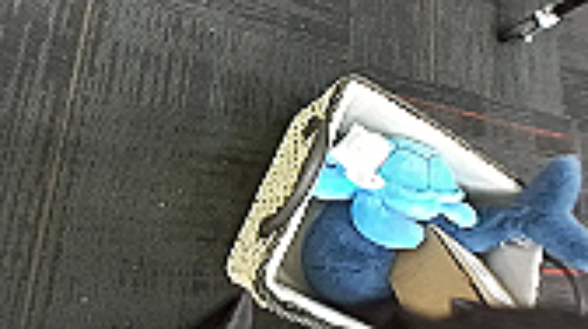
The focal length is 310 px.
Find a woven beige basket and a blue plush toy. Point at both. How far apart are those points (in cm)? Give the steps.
Woven beige basket: at (355, 103), depth ≈ 41.1 cm
Blue plush toy: at (365, 225), depth ≈ 39.1 cm
Offset across the image ≈ 15.7 cm
Depth offset = 41.1 − 39.1 = 2.0 cm
Distance = √(offset across the image² + depth offset²) = √(15.7² + 2.0²) = 15.8 cm
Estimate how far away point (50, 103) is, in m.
0.41
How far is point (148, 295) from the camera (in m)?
0.42
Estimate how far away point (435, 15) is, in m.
0.69
